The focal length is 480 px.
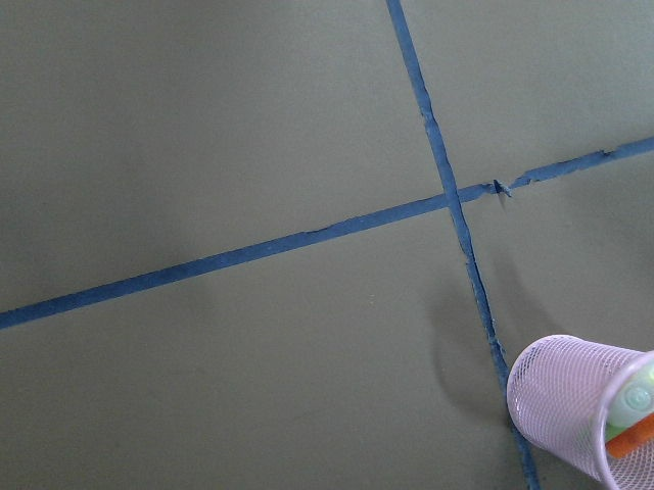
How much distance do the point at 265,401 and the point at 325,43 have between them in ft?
0.820

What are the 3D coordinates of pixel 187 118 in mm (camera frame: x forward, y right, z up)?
(319, -94, 87)

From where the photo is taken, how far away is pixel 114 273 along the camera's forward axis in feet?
1.006

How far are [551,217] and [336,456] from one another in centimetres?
22.8

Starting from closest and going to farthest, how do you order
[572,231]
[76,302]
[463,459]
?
[76,302]
[463,459]
[572,231]

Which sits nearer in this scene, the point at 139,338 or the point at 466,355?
the point at 139,338

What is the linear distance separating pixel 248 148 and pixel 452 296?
17.4 centimetres

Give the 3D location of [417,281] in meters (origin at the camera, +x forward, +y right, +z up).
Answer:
(0.332, 0.063, -0.023)

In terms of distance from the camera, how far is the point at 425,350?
0.329 meters

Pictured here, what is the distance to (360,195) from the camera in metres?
0.331

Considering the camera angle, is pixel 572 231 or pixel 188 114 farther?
pixel 572 231

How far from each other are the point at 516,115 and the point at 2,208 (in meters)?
0.356

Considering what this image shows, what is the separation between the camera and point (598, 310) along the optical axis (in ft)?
1.139

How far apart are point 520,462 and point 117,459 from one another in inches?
10.66

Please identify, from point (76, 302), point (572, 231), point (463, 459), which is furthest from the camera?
point (572, 231)

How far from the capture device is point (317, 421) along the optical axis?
1.039ft

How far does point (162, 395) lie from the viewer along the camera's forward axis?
305mm

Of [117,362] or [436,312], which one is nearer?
[117,362]

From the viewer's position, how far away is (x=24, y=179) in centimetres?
30.3

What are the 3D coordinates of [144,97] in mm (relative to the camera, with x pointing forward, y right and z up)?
(316, -122, 100)

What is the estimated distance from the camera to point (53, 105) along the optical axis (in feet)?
1.012

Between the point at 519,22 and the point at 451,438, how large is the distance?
0.307 m

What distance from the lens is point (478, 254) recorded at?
339 mm
